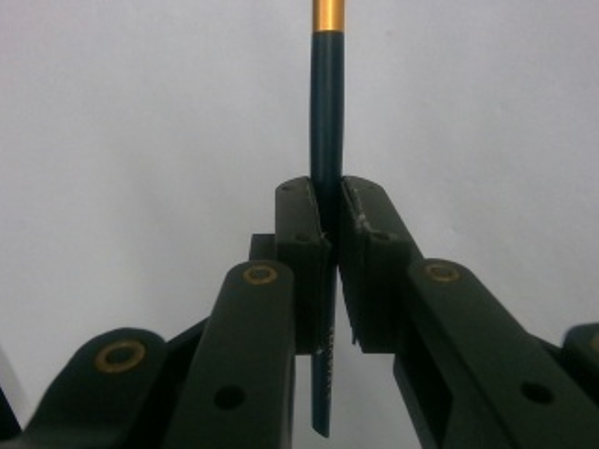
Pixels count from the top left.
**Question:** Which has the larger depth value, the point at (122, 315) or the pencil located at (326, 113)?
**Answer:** point at (122, 315)

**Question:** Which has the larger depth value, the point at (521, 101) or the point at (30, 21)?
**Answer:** point at (30, 21)

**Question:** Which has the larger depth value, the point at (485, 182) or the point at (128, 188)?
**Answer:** point at (128, 188)

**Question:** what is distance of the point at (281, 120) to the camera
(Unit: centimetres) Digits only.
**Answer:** 16.9

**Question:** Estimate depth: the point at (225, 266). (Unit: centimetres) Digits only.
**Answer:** 17.1

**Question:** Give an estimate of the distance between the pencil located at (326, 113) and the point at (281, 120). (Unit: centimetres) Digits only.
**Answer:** 8.7

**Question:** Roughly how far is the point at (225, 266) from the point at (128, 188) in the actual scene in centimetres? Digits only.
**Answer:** 5.8

